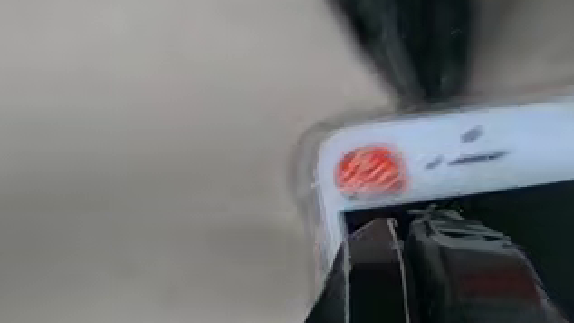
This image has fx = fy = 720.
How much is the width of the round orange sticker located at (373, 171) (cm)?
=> 1.1 cm.
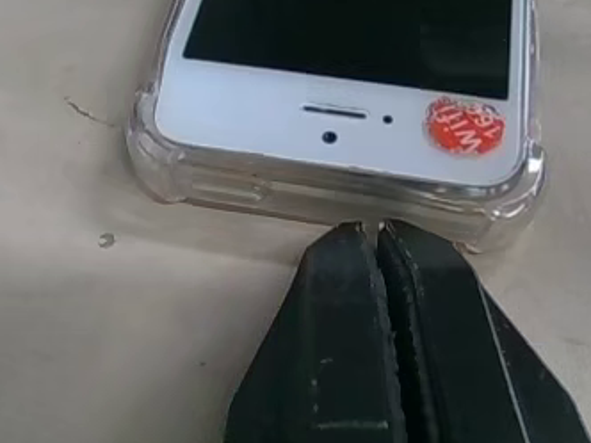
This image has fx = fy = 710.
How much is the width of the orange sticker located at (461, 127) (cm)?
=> 1.1 cm.
